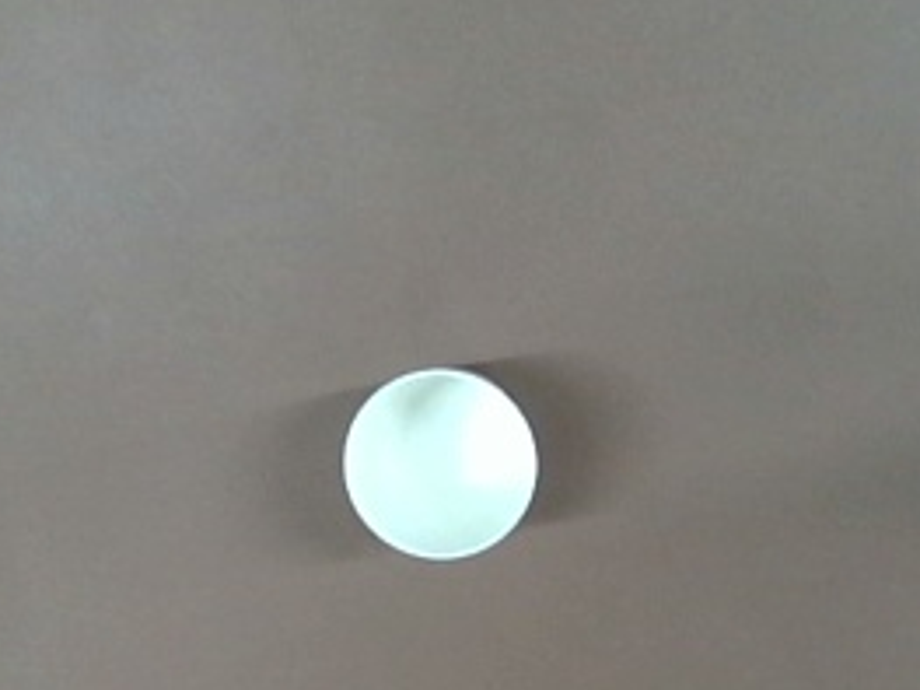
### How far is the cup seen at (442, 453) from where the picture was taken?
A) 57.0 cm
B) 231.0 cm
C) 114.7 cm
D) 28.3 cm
A) 57.0 cm

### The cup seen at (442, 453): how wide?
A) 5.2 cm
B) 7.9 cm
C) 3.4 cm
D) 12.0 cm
B) 7.9 cm

